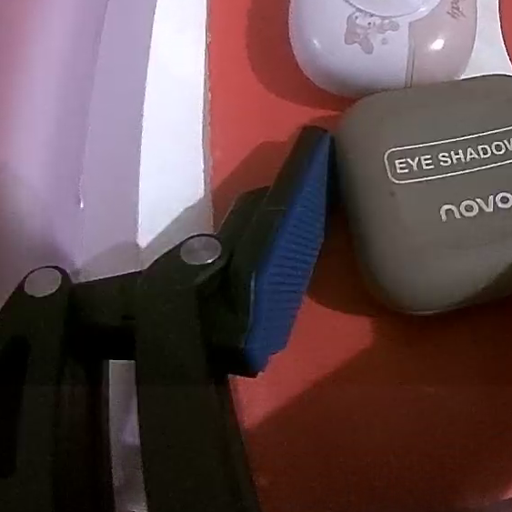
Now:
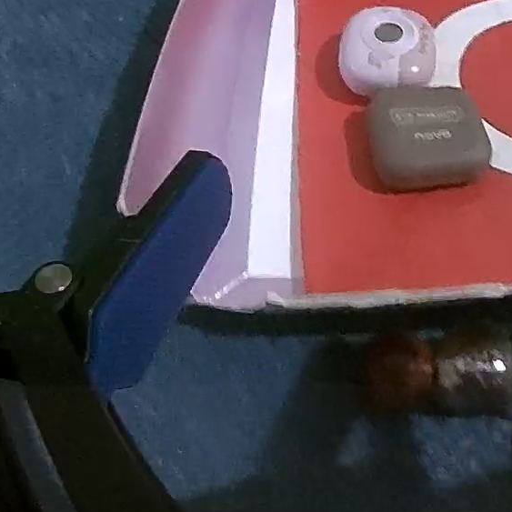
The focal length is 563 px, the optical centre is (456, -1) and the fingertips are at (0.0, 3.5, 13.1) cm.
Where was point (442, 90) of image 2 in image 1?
[485, 85]
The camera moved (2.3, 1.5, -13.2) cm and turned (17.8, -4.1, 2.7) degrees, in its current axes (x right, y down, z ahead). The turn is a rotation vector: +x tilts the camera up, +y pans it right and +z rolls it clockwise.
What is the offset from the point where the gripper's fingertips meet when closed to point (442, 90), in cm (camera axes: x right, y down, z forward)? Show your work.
Same point in image 1: (485, 85)
Lens distortion: small
Without the rotation = (485, 85) rotated by (-17.8, 4.1, -2.7) degrees = (540, 278)
Disparity in y = 278 − 90 = 188 px
Pixels from centre = 278 − (-1) = 279 px
Depth = (focal length × move down − pixels from centre × move ahead) / disparity = (563 × 1.5 − 279 × (-13.2)) / 188 = (844.5 − (-3682.8)) / 188 = 4527.3 / 188 = 24.1 cm
Right of the camera = (x − centre x) × depth / focal length = (442 − 456) × 24.1 / 563 = -0.6 cm
Down from the camera = (y − centre y) × depth / focal length = (90 − (-1)) × 24.1 / 563 = 3.9 cm
From the fingertips = (right, down, depth) − fingertips = (-0.6, 3.9, 24.1) − (0.0, 3.5, 13.1) = (-0.6, 0.4, 11.0) cm
Between the fingers? no
